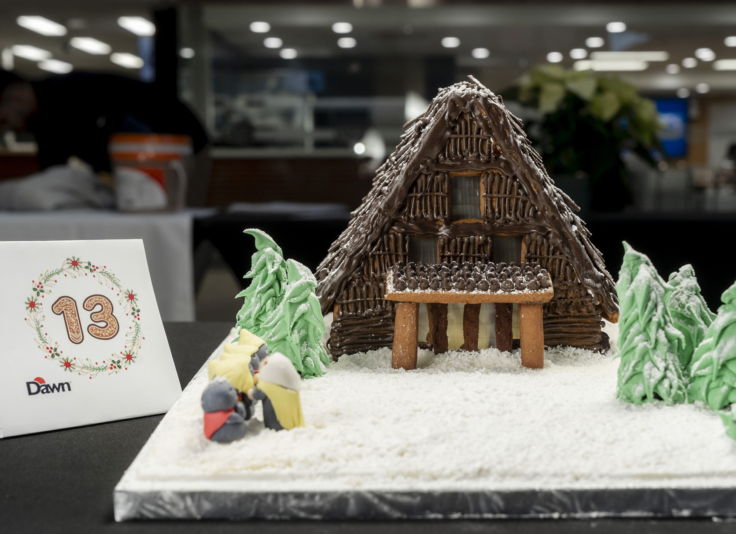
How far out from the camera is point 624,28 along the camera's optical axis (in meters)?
3.57

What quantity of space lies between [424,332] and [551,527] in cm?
54

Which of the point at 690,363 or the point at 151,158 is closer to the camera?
the point at 690,363

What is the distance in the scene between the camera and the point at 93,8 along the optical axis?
3689 millimetres

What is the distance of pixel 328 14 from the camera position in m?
3.62

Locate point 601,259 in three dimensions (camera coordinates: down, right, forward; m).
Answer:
(-0.01, 0.41, 1.14)

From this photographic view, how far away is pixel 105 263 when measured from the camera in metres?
0.97

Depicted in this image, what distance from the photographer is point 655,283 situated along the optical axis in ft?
2.88

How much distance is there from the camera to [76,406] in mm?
892

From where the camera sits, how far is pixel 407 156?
1115 millimetres

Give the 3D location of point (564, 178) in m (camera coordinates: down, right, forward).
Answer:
(-0.28, 0.63, 2.06)

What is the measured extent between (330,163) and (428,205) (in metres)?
2.80

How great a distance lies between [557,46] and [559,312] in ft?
9.58

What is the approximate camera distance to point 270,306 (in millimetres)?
1074

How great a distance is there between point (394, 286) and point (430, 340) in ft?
0.57

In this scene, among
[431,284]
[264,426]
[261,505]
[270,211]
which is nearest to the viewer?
[261,505]

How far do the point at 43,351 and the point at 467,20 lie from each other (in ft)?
10.6

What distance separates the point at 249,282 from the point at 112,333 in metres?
1.73

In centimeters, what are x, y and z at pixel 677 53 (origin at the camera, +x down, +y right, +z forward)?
(-119, 172, 355)

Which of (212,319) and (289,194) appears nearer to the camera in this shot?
(212,319)

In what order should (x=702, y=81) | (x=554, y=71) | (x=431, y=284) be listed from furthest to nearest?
1. (x=702, y=81)
2. (x=554, y=71)
3. (x=431, y=284)

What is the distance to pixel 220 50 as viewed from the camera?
3.70 metres

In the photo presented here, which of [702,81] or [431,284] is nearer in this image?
[431,284]
